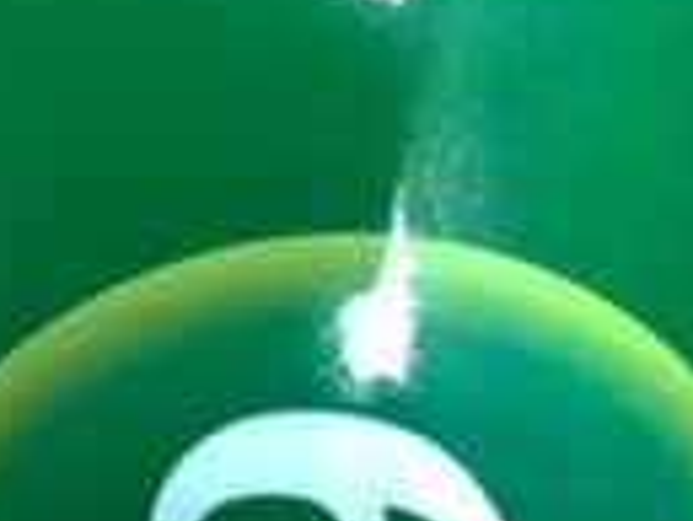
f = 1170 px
Q1. How far is the surface at [389, 77] from where the picture was taken? I need it in inches. Reply in plain English.
A1. 2.5 inches, roughly.

Q2. Estimate depth: the green box located at [314, 421]. I need it in inches. Reply in plain English.
A2. 2.6 inches or so.

Q3. Between the surface at [389, 77] and the surface at [287, 432], how far is it? I need it in inches. Reply in plain English.
A3. The distance is about 0.8 inches.

Q4. How far is the surface at [416, 427] from where the picture was taken? I need it in inches. Reply in plain English.
A4. Approximately 2.6 inches.

Q5. So how far away from us is the surface at [684, 287] in this picture? I need it in inches. Reply in plain English.
A5. Roughly 2.7 inches from the viewpoint.

Q6. How far off is the surface at [448, 233] from whoever took this picture? I need it in inches. Reply in plain English.
A6. Approximately 2.6 inches.

